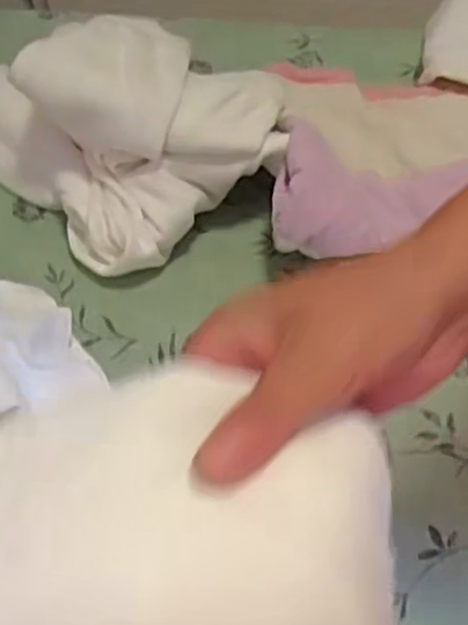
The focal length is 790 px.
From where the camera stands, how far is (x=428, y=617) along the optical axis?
1.816 feet

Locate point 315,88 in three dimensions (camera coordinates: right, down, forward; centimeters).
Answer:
(8.1, -22.2, 79.2)

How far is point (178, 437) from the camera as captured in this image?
9.97 inches

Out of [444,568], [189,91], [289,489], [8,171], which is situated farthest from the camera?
[8,171]

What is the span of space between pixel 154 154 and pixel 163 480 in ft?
1.603

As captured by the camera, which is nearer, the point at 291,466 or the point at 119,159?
the point at 291,466

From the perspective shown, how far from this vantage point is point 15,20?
36.55 inches

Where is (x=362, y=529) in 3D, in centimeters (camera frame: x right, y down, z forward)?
(4.0, 6.7, 24.6)

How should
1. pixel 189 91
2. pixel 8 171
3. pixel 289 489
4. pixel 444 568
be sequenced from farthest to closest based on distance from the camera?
pixel 8 171
pixel 189 91
pixel 444 568
pixel 289 489

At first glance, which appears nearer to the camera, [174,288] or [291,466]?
[291,466]

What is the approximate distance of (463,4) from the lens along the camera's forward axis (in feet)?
2.959

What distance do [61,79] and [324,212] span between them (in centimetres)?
24.4

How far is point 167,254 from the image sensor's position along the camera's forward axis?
2.370 feet

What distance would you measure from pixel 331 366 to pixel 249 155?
1.517 feet

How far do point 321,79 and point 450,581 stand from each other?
493 mm

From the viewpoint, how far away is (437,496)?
603 mm

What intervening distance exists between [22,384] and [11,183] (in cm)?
26.8

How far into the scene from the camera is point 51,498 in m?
0.240

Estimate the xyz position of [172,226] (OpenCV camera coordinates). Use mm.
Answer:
(-56, -76, 706)

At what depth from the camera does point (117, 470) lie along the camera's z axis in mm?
246

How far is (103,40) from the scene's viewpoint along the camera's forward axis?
0.680 m

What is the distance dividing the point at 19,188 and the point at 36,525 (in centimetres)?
60.7
